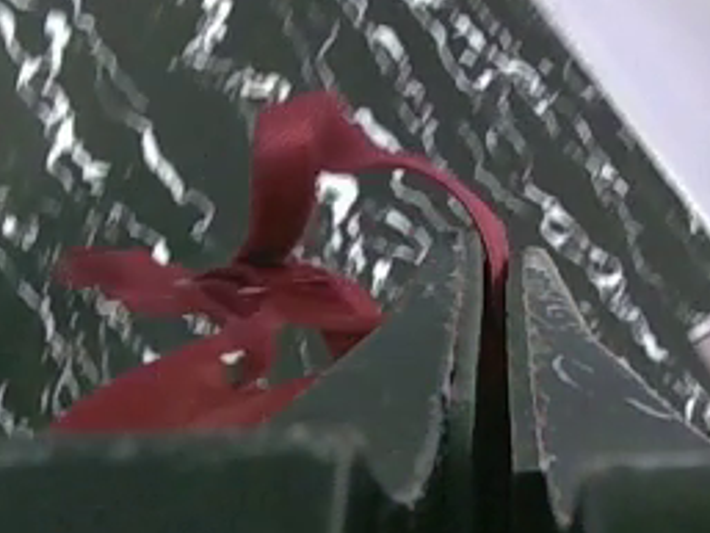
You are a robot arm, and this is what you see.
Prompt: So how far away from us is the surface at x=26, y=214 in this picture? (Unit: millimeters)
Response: Around 626 mm

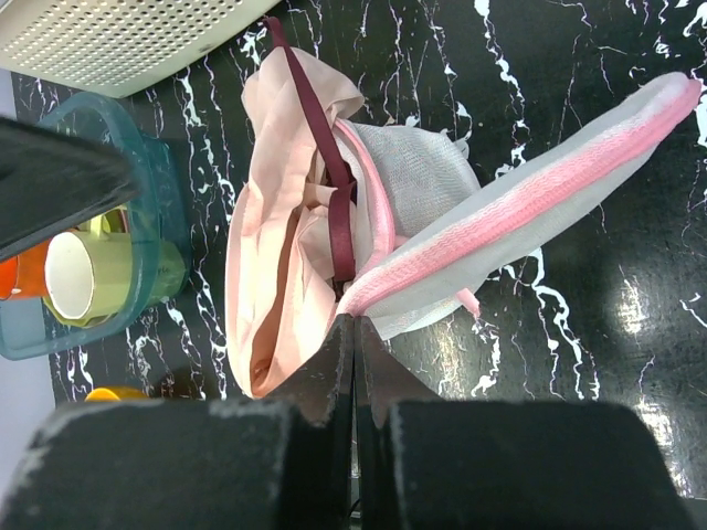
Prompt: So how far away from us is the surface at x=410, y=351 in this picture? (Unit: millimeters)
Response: Around 355 mm

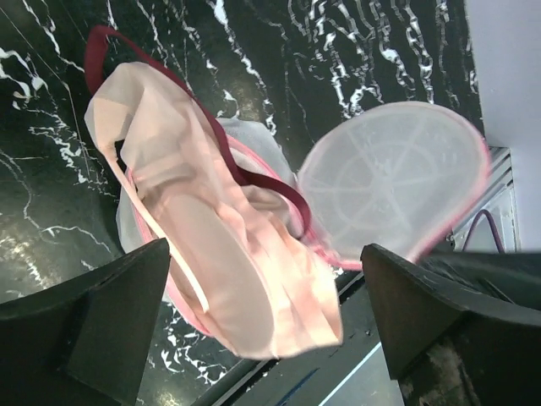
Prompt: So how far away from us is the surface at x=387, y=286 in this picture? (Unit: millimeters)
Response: Around 119 mm

